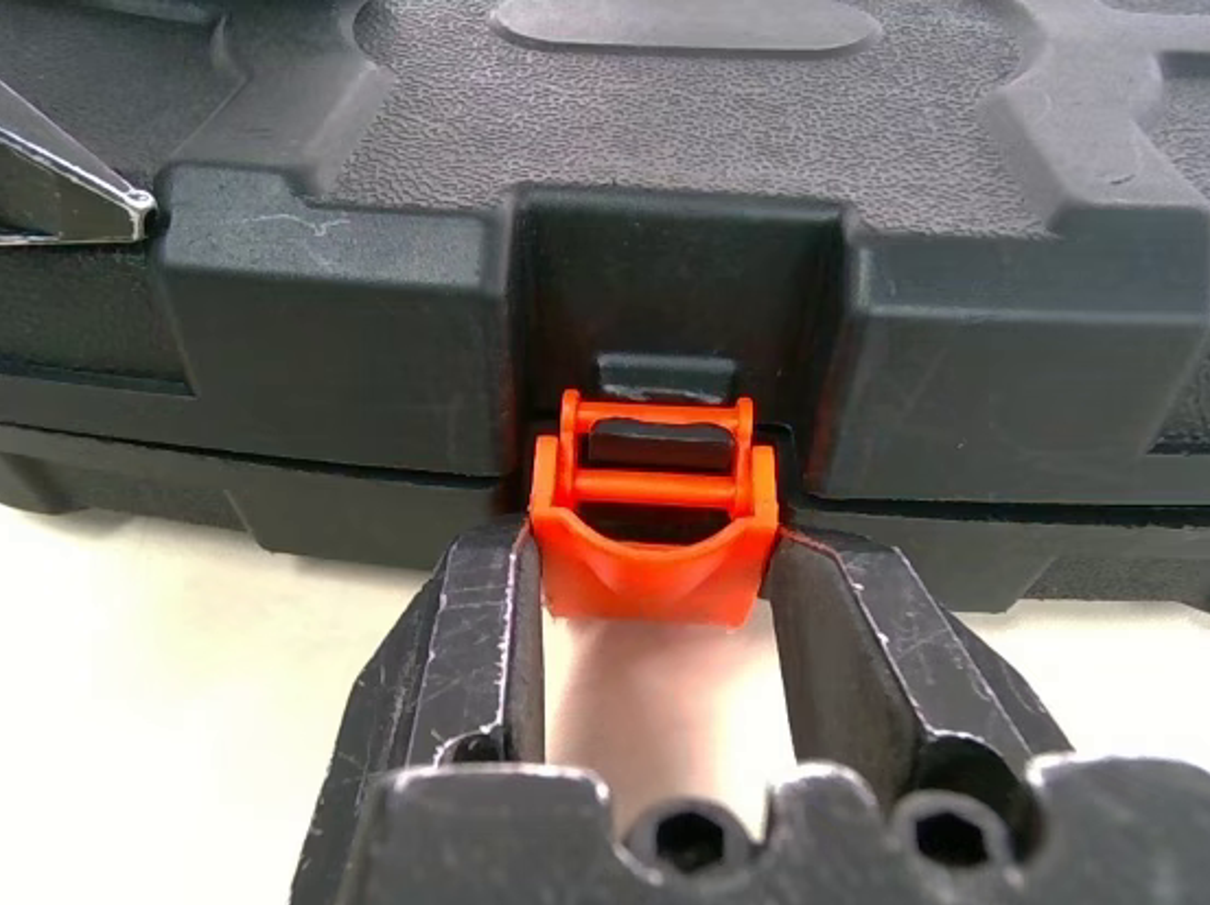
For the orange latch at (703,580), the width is 1.1 inches.
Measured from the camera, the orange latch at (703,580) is 4.1 inches away.
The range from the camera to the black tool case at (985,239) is 3.5 inches.
